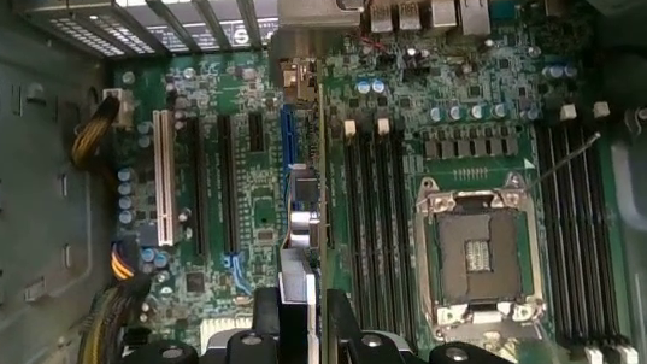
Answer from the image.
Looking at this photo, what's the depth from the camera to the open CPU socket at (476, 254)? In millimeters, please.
300 millimeters from the camera.

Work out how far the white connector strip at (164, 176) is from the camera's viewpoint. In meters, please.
That's 0.304 meters.

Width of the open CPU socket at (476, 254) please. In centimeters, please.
The open CPU socket at (476, 254): about 7.6 centimeters.

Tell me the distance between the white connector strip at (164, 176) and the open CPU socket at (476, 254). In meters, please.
The distance is about 0.205 meters.

